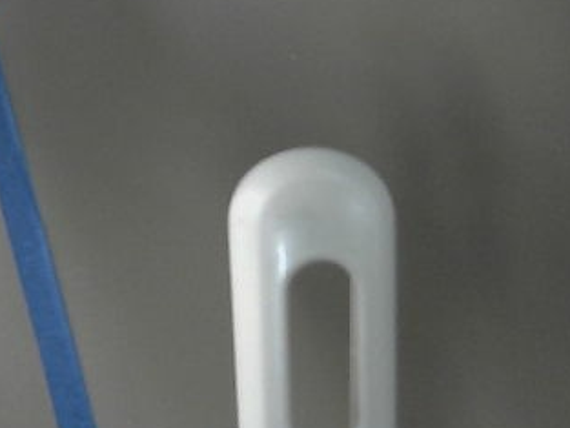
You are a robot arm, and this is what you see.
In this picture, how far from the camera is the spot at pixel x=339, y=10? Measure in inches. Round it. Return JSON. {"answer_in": 10}
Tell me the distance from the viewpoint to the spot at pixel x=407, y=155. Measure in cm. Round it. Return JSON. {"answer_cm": 23}
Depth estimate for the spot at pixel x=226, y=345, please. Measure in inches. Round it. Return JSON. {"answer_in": 9}
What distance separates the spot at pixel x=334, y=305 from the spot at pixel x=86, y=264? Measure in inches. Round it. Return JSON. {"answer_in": 3}
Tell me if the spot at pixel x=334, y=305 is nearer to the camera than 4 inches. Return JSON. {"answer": false}
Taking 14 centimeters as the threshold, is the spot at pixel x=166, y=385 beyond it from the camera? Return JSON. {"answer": true}
